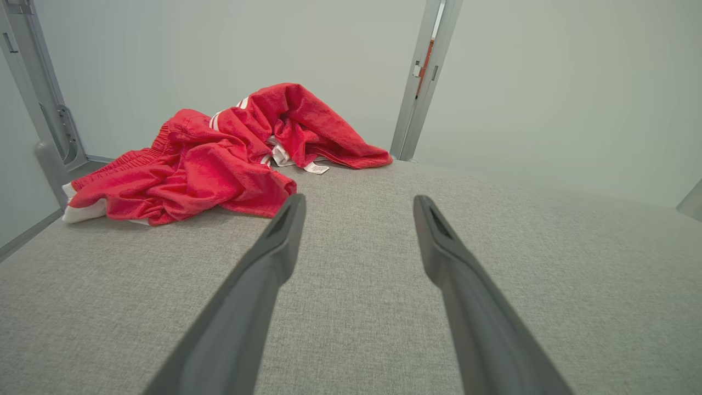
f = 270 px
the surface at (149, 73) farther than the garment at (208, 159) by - 41.9 centimetres.
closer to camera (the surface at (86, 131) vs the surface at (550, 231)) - The surface at (550, 231).
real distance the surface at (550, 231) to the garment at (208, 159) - 42.3 centimetres.
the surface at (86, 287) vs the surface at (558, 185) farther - The surface at (558, 185).
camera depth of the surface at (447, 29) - 62.5 centimetres.
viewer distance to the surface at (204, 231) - 25.8 centimetres.
